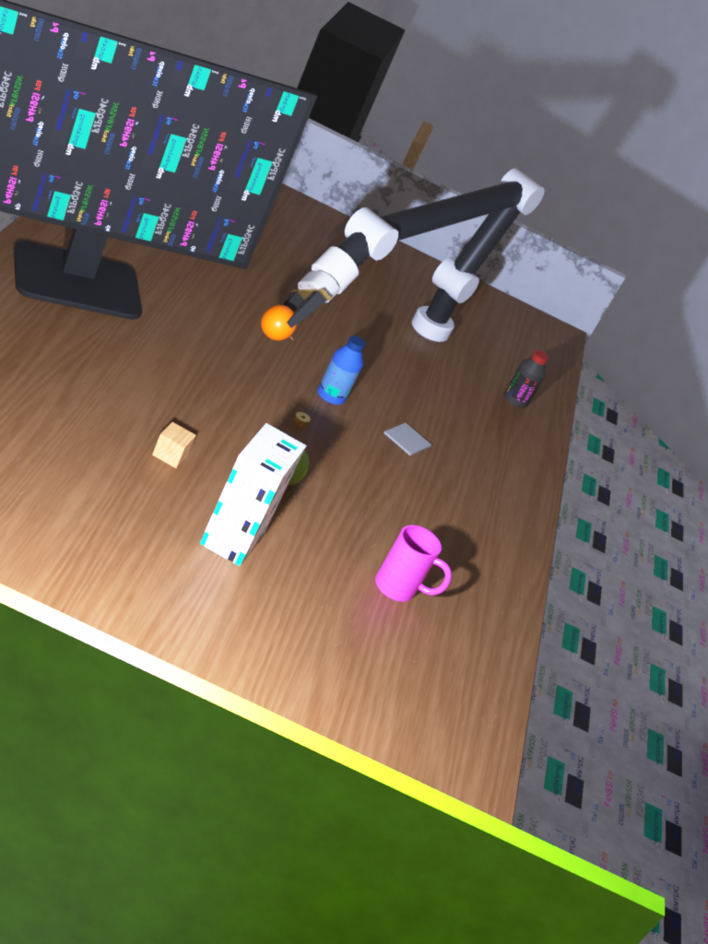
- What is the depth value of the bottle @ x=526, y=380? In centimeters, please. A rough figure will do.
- 255cm
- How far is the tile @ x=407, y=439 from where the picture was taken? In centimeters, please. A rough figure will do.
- 233cm
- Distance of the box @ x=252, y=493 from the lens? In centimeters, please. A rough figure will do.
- 183cm
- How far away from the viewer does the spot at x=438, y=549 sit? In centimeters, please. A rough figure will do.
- 195cm
